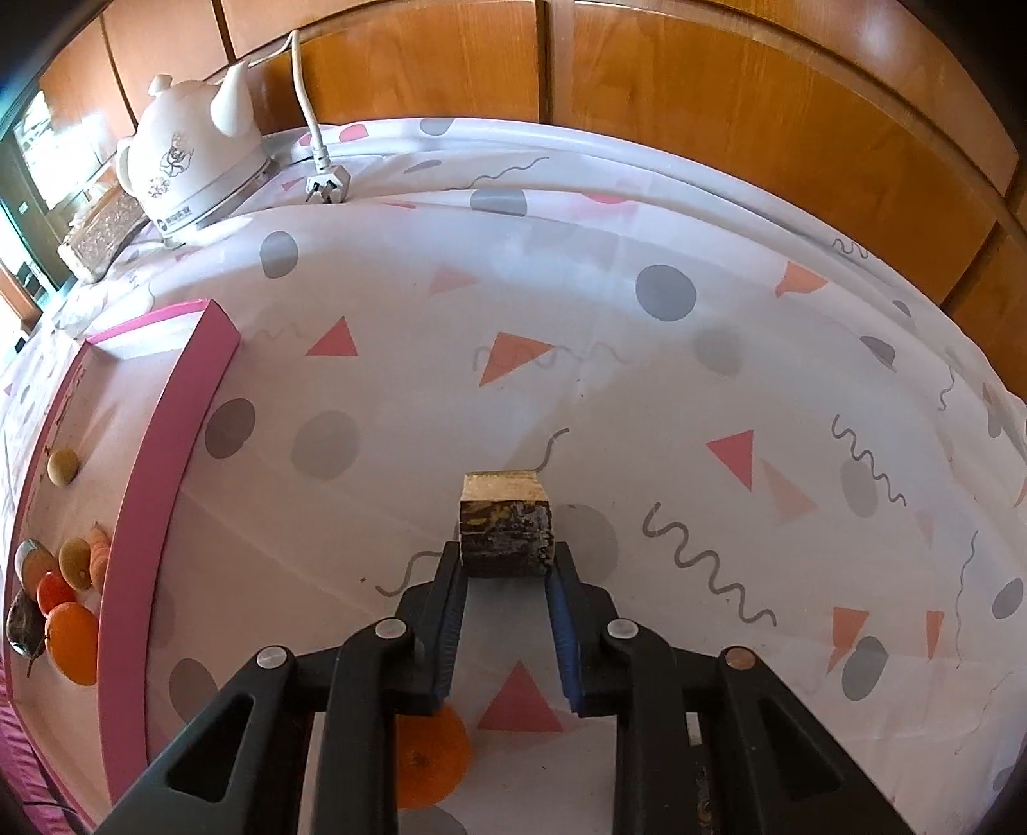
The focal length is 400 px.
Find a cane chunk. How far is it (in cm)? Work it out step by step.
Pixel: (504, 530)
Opposite edges: (458, 525), (551, 523)
Span in pixels = sqrt((551 - 458)^2 + (525 - 523)^2) = 93 px
True span: about 2.6 cm
Depth = focal length * true span / span in pixels = 400 * 2.6 / 93 = 11.2 cm
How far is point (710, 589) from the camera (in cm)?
12.1
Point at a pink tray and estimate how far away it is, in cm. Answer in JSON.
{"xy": [169, 463], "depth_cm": 12.7}
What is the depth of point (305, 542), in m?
0.13
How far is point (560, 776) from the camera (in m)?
0.09
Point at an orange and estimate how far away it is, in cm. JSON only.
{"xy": [432, 758], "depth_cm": 7.6}
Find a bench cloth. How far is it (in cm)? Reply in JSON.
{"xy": [642, 399], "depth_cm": 15.5}
